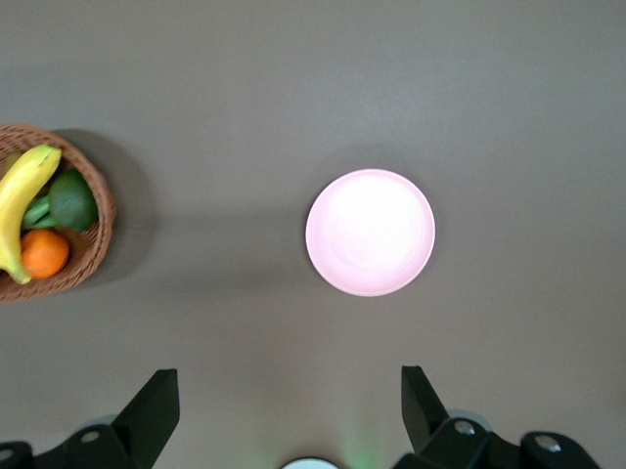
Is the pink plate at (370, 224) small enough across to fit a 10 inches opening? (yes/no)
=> yes
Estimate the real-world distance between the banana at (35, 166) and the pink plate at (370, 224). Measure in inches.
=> 18.7 inches
